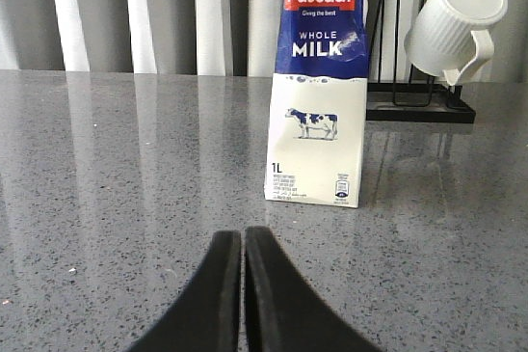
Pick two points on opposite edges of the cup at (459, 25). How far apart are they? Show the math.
Actual span ~ 8.4 cm
Opposite edges: (423, 6), (493, 44)
Span in pixels = sqrt((493 - 423)**2 + (44 - 6)**2) = 80 px
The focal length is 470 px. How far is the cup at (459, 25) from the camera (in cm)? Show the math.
Depth = focal length * actual span / span in pixels = 470 * 8.4 / 80 = 49.4 cm
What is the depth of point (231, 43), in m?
0.76
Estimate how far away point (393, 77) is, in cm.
65.0
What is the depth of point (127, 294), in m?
0.28
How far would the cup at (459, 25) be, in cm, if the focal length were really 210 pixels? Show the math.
Depth = focal length * actual span / span in pixels = 210 * 8.4 / 80 = 22.1 cm
